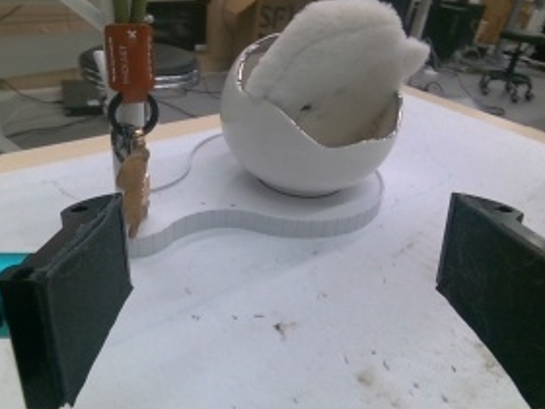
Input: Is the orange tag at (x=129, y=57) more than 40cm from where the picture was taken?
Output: nope
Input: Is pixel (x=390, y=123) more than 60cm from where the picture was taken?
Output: nope
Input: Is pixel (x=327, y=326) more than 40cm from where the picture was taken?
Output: nope
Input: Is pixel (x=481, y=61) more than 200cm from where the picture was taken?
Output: yep
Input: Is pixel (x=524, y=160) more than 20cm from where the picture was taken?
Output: yep
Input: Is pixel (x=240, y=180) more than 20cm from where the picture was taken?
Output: yep
